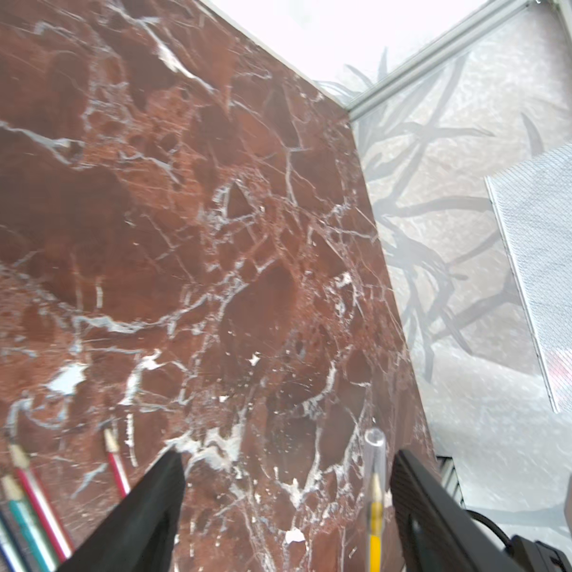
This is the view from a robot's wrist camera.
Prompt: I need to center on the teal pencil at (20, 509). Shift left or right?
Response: That's left.

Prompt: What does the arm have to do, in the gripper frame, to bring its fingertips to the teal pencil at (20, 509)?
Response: It's 13.6 centimeters to the left, 8.2 centimeters down and 3.5 centimeters forward.

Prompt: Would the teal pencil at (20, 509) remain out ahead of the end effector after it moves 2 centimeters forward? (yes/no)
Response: yes

